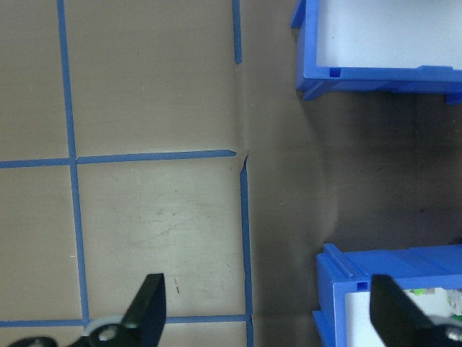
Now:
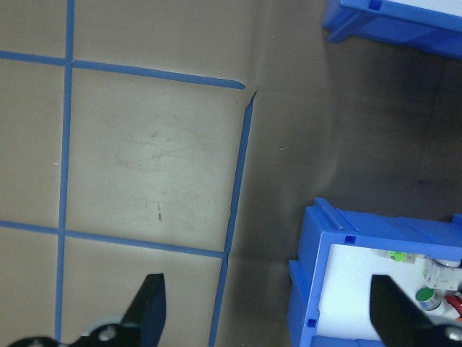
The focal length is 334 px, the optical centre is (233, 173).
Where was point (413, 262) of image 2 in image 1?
[433, 292]
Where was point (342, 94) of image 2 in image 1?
[327, 143]
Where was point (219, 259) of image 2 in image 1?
[243, 322]
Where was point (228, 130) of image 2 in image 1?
[228, 195]
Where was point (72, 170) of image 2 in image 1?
[88, 260]
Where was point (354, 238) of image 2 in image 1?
[365, 283]
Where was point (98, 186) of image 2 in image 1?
[114, 270]
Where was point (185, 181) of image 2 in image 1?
[196, 251]
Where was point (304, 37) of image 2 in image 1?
[282, 99]
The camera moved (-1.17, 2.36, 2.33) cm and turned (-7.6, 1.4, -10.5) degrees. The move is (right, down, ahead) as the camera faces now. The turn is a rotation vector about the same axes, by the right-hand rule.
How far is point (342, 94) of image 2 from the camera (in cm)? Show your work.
Match in image 1: (327, 143)
Lens distortion: small
Corrected for the turn = (327, 143) rotated by (7.6, -1.4, 10.5) degrees = (328, 115)
Parallax in y = 115 - 94 = 21 px
Pixels from centre = 115 - 173 = -58 px
Depth = (focal length · move down - pixels from centre · move ahead) / parallax = (334 · 2.36 - (-58) · 2.33) / 21 = (788.24 - (-135.14)) / 21 = 923.38 / 21 = 44.0 cm
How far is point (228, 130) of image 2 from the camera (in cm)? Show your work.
Match in image 1: (228, 195)
Lens distortion: small
Corrected for the turn = (228, 195) rotated by (7.6, -1.4, 10.5) degrees = (220, 149)
Parallax in y = 149 - 130 = 19 px
Pixels from centre = 149 - 173 = -24 px
Depth = (focal length · move down - pixels from centre · move ahead) / parallax = (334 · 2.36 - (-24) · 2.33) / 19 = (788.24 - (-55.92)) / 19 = 844.16 / 19 = 44.4 cm
